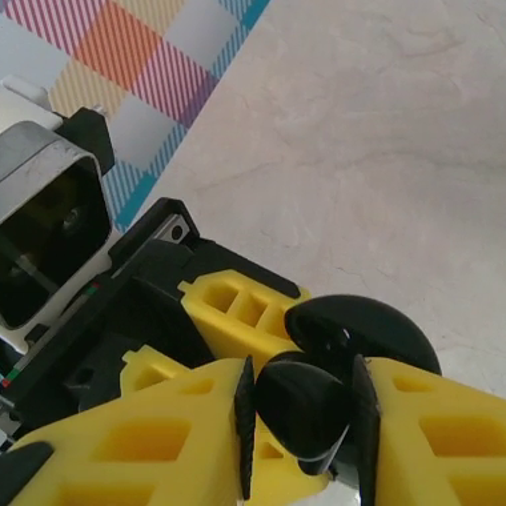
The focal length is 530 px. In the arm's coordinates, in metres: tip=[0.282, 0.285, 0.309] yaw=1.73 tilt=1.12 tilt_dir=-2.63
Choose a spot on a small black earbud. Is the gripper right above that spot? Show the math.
Small black earbud: pixel (297, 402)
Going straight down, the gripper lands at: (303, 385)
Offset right in the picture ≈ 0.004 m
Offset up in the picture ≈ -0.004 m
Picture right, in the arm's axes = (cos(yaw), sin(yaw)) = (cos(1.73), sin(1.73)) = (-0.159, 0.987)
Picture up, in the arm's axes = (-sin(yaw), cos(yaw)) = (-0.987, -0.159)
Move = offset right · picture right + offset up · picture up = 0.004 · (-0.159, 0.987) + (-0.004) · (-0.987, -0.159) = (0.003, 0.005) m
Target = tip + move = (0.282, 0.285) + (0.003, 0.005) = (0.285, 0.290) m
Length of the move = √(0.003² + 0.005²) = 0.006 m
Lined up (within 0.02 m)? 0.006 < 0.02, so yes
